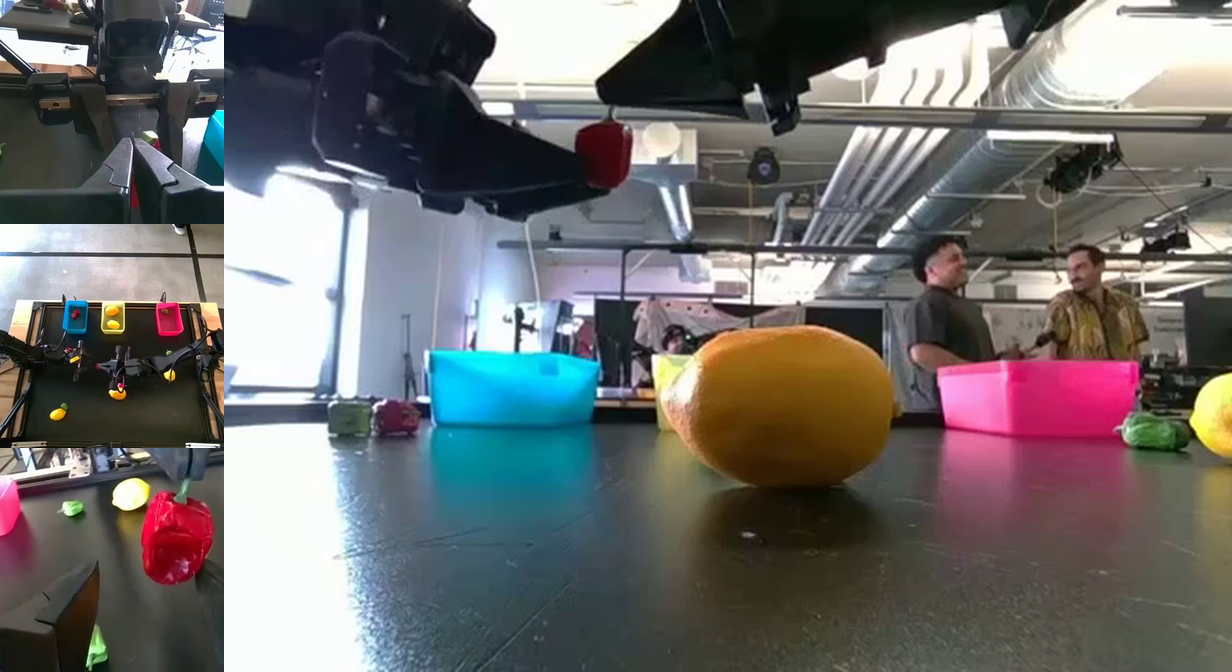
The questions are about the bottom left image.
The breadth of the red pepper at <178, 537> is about 2.6 cm.
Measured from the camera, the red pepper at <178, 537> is 9.5 cm away.
